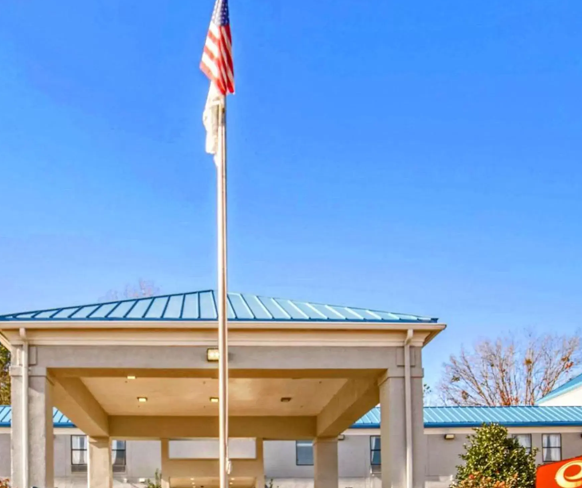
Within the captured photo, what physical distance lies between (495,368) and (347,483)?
19.6 m

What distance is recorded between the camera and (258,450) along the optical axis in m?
30.6

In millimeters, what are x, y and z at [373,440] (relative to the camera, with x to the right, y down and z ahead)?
(3019, 7241, 35441)

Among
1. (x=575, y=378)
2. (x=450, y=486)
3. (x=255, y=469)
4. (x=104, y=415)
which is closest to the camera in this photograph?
(x=450, y=486)

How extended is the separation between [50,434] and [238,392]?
6.46 metres

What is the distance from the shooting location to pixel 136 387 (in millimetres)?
21512

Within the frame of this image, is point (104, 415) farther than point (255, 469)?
No

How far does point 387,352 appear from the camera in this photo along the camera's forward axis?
16.7m

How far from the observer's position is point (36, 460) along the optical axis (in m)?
15.8

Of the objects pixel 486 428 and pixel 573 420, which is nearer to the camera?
pixel 486 428

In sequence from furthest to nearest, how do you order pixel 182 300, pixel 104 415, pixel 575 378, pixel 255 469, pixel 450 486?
1. pixel 575 378
2. pixel 255 469
3. pixel 104 415
4. pixel 182 300
5. pixel 450 486

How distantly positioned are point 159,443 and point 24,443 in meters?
20.1

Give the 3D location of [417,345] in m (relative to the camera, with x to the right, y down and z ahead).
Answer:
(2.20, 1.78, 16.79)

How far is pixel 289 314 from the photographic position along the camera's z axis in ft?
56.2

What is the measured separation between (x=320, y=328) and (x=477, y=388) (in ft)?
124

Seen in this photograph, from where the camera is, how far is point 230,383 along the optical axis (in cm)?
2059

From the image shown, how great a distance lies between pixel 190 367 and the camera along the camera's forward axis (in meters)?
16.3

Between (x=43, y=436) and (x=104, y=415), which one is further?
(x=104, y=415)

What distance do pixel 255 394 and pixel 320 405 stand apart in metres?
2.82

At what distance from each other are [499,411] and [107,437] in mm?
15917

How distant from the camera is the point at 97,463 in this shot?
27061 millimetres

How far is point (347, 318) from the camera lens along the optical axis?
16.8 metres

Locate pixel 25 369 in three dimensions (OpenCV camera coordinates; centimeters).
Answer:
(-448, 212, 1588)
